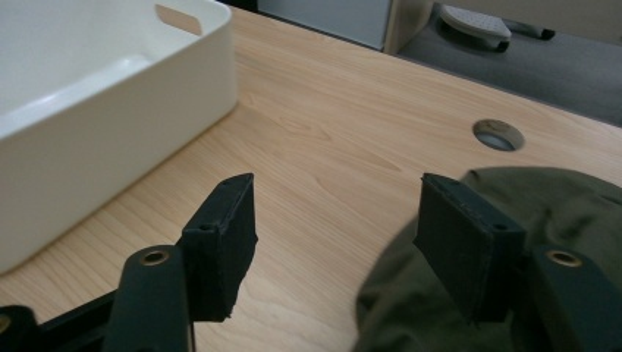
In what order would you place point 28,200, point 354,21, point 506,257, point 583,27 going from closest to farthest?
1. point 506,257
2. point 28,200
3. point 583,27
4. point 354,21

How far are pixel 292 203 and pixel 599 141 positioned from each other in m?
0.31

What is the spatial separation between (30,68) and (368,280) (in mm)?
399

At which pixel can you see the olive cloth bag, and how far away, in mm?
(558, 213), 217 mm

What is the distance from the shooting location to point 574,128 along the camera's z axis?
32.8 cm

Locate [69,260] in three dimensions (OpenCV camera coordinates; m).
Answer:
(-0.169, 0.060, 0.222)

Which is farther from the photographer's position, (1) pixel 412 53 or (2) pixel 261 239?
(1) pixel 412 53

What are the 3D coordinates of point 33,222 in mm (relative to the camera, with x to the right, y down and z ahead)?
(-189, 32, 215)

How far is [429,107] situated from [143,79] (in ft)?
0.91

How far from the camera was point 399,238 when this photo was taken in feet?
0.74

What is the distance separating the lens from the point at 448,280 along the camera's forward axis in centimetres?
8.2

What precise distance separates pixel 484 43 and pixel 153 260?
2.07 m

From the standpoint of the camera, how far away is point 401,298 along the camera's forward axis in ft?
0.50

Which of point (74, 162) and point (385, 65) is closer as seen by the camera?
point (74, 162)

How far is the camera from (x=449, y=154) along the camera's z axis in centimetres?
29.9

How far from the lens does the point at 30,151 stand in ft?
0.63

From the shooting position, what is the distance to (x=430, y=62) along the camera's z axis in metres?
1.59

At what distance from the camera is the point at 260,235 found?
0.781 ft
